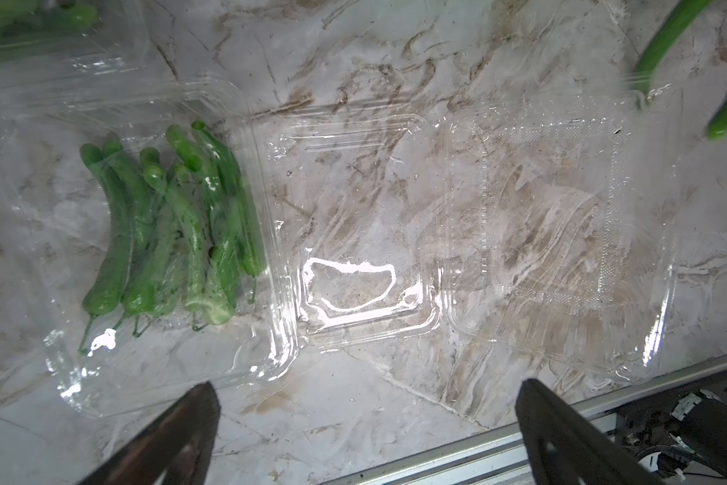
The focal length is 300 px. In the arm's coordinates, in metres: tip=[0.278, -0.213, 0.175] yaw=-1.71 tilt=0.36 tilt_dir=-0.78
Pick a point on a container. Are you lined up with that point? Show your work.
Container: at (44, 197)
Where the gripper would land: (326, 249)
Gap right in the picture: about -0.189 m
Gap up in the picture: about 0.045 m
Picture right, in the arm's axes = (cos(yaw), sin(yaw)) = (cos(-1.71), sin(-1.71)) = (-0.139, -0.990)
Picture up, in the arm's axes = (-sin(yaw), cos(yaw)) = (0.990, -0.139)
Move = gap right * picture right + gap up * picture up = -0.189 * (-0.139, -0.990) + 0.045 * (0.990, -0.139) = (0.071, 0.181) m
Target = tip + move = (0.278, -0.213) + (0.071, 0.181) = (0.349, -0.032) m
Distance to move = sqrt(0.071^2 + 0.181^2) = 0.194 m
Lined up (within 0.02 m)? 0.194 >= 0.02, so no
